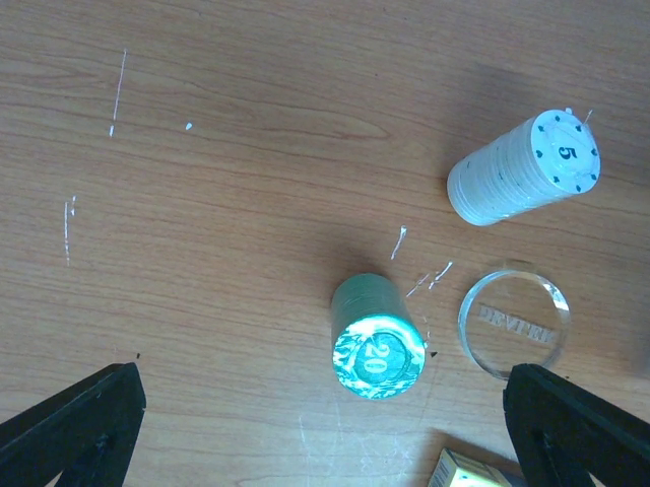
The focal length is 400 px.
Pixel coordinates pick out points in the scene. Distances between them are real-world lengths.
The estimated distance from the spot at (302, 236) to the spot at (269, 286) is 32 mm.
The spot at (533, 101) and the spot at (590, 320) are 129 mm apart.
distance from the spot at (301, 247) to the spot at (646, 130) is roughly 210 mm
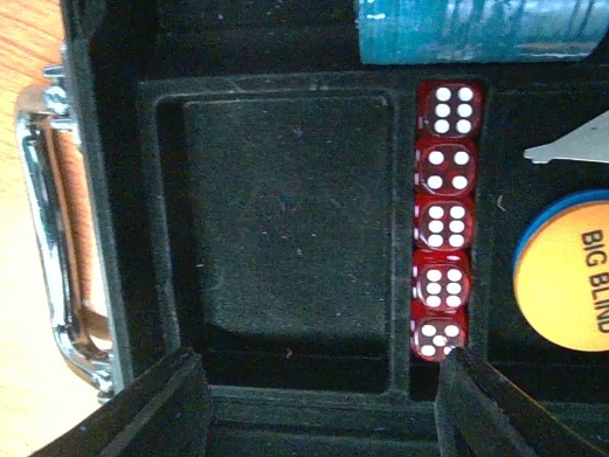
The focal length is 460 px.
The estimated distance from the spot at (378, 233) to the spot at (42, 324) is 140 mm.
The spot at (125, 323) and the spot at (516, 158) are 127 mm apart.
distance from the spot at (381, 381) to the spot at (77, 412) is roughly 133 mm
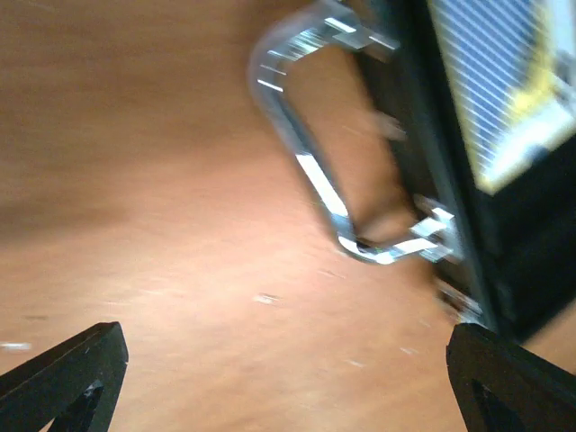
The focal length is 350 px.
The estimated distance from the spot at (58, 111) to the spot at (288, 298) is 115 mm.
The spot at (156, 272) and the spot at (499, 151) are 149 mm apart.
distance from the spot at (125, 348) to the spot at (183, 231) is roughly 50 mm
